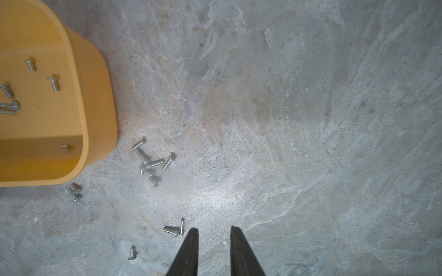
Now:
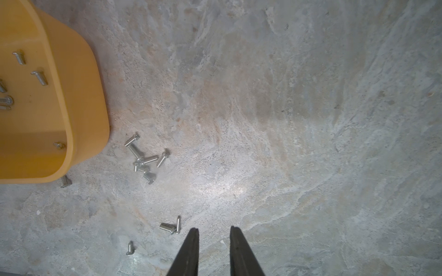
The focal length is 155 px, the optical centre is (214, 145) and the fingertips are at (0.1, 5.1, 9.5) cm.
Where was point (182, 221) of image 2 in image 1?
[186, 223]
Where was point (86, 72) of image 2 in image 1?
[100, 79]
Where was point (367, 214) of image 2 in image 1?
[357, 210]
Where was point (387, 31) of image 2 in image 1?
[365, 52]
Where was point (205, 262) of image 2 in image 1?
[208, 264]
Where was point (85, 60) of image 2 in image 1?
[100, 69]
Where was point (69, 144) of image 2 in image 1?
[85, 146]
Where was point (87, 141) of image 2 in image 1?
[99, 144]
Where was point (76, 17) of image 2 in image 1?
[90, 30]
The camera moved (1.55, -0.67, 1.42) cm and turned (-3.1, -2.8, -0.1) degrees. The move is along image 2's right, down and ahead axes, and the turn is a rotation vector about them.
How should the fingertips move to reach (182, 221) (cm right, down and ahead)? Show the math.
Same point in image 1: (186, 223)
Lens distortion: small
With the camera's turn undone = (186, 223) rotated by (3.1, 2.8, 0.1) degrees = (194, 212)
Shift in x = 194 - 182 = 12 px
Pixels from centre = 194 - 214 = -20 px
Depth = (focal length · move right - pixels from centre · move ahead) / shift = (155 · 1.55 - (-20) · 1.42) / 12 = (240.25 - (-28.4)) / 12 = 268.65 / 12 = 22.4 cm
Right of the camera ≈ -4.5 cm
Down from the camera ≈ 10.1 cm
From the fingertips = (right, down, depth) - fingertips = (-4.5, 10.1, 22.4) - (0.1, 5.1, 9.5) = (-4.6, 5.0, 12.9) cm
Would closing now pinch that exact spot? no
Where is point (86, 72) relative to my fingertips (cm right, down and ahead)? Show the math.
Same point in image 1: (100, 79)
Lens distortion: small
With the camera's turn undone = (100, 79) rotated by (3.1, 2.8, 0.1) degrees = (109, 71)
Shift in x = 109 - 86 = 23 px
Pixels from centre = 109 - 214 = -105 px
Depth = (focal length · move right - pixels from centre · move ahead) / shift = (155 · 1.55 - (-105) · 1.42) / 23 = (240.25 - (-149.1)) / 23 = 389.35 / 23 = 16.9 cm
Right of the camera ≈ -14.0 cm
Down from the camera ≈ -7.5 cm
From the fingertips = (right, down, depth) - fingertips = (-14.0, -7.5, 16.9) - (0.1, 5.1, 9.5) = (-14.1, -12.6, 7.4) cm
Would closing now pinch that exact spot? no
